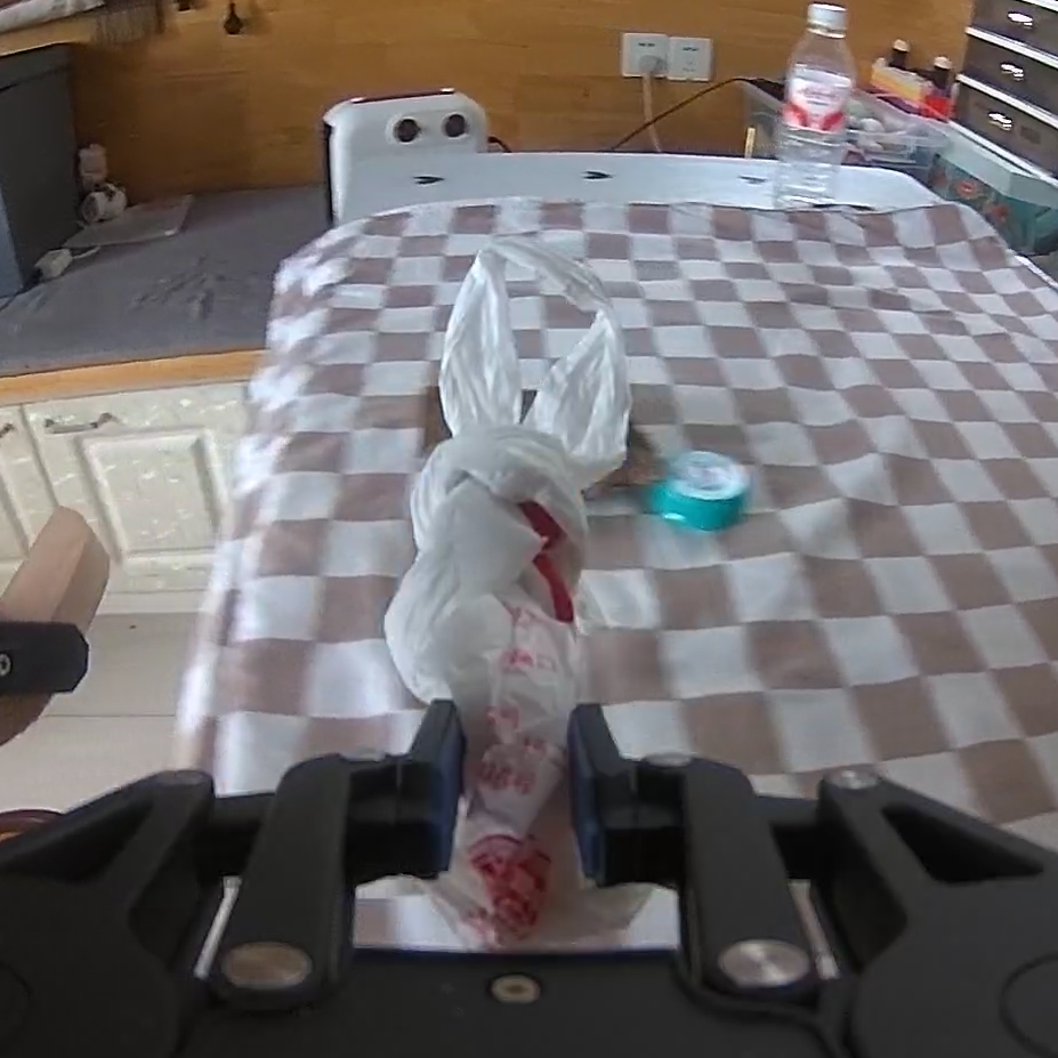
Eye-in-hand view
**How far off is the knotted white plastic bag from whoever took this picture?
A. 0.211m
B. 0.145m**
B. 0.145m

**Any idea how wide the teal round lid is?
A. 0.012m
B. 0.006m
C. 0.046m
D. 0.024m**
C. 0.046m

